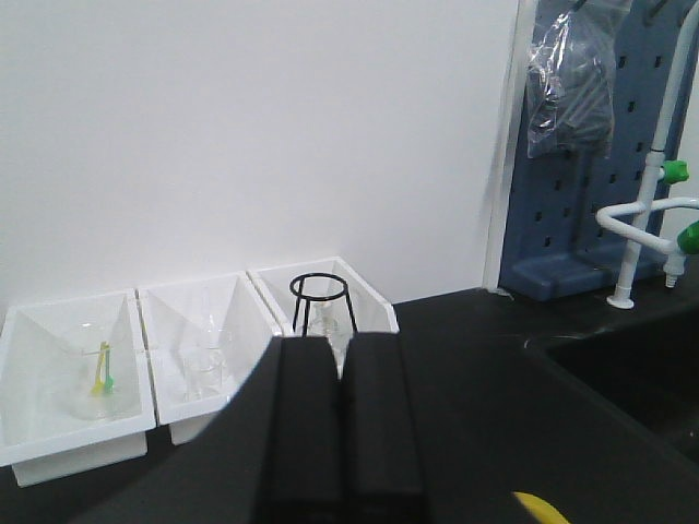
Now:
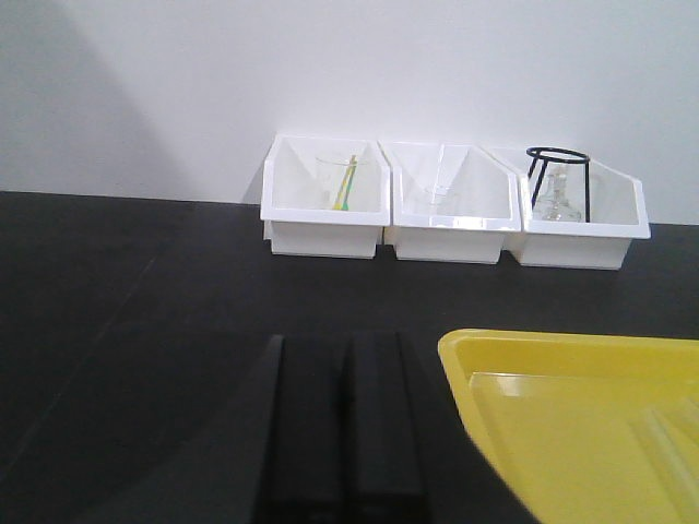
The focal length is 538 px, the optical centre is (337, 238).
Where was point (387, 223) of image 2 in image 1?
[152, 425]
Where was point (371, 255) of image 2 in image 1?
[143, 452]
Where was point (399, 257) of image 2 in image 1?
[175, 443]
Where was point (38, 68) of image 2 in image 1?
out of view
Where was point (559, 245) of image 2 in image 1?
hidden
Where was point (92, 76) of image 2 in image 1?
out of view
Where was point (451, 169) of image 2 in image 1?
[223, 299]
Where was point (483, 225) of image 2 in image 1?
hidden
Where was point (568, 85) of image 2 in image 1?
[320, 201]
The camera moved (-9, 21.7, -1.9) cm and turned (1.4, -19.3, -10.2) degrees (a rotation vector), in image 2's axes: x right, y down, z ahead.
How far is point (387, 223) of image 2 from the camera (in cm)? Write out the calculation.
Match in image 1: (152, 425)
Lens distortion: small
Corrected for the turn = (152, 425) rotated by (-1.4, 19.3, 10.2) degrees = (309, 409)
Shift in y = 409 − 223 = 186 px
Pixels from centre = 409 − 238 = 171 px
Depth = (focal length × move down − pixels from centre × move ahead) ÷ shift = (538 × 21.7 − 171 × (-1.9)) ÷ 186 = (11674.6 − (-324.9)) ÷ 186 = 11999.5 ÷ 186 = 64.5 cm
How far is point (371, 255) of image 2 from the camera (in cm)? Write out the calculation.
Match in image 1: (143, 452)
Lens distortion: small
Corrected for the turn = (143, 452) rotated by (-1.4, 19.3, 10.2) degrees = (297, 432)
Shift in y = 432 − 255 = 177 px
Pixels from centre = 432 − 238 = 194 px
Depth = (focal length × move down − pixels from centre × move ahead) ÷ shift = (538 × 21.7 − 194 × (-1.9)) ÷ 177 = (11674.6 − (-368.6)) ÷ 177 = 12043.2 ÷ 177 = 68.0 cm
